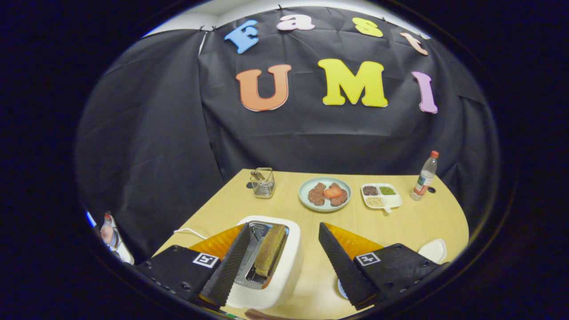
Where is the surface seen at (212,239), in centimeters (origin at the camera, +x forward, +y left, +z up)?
(9.5, 6.7, -7.6)

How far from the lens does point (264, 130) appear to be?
30.97 inches

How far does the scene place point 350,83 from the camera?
579mm

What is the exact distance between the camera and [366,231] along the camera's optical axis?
0.34m

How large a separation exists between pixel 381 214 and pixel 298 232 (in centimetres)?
35.9

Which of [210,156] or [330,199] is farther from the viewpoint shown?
[210,156]

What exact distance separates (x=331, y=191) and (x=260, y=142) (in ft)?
1.69

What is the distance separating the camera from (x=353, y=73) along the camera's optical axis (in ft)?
1.78

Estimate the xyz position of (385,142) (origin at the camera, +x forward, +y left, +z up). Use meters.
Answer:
(0.652, -0.533, 0.134)

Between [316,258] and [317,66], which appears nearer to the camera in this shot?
[316,258]

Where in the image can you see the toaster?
(284, 271)

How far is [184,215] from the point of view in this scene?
2.236 ft

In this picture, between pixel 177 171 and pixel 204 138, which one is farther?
pixel 204 138

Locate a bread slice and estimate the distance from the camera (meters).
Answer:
(270, 250), 0.138 meters

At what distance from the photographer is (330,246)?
10.2cm

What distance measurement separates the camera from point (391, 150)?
2.165 feet

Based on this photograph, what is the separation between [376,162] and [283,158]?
0.55 metres

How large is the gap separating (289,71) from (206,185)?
0.96 m

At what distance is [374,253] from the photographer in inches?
2.47

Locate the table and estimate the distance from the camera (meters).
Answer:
(400,222), 0.325 meters
